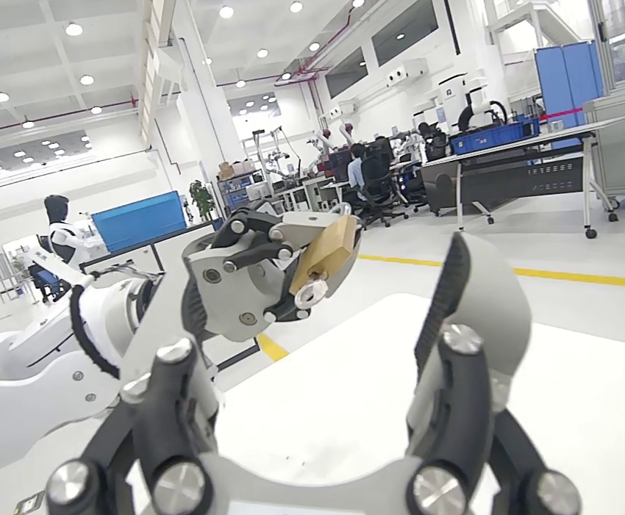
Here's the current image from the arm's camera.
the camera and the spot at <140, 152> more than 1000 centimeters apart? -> No.
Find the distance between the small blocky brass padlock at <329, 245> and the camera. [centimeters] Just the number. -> 25.3
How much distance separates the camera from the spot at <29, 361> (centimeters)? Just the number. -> 29.8
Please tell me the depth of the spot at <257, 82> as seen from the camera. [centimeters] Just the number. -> 694.6
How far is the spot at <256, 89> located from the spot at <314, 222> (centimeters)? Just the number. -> 757.8
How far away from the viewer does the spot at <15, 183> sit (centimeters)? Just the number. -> 600.1
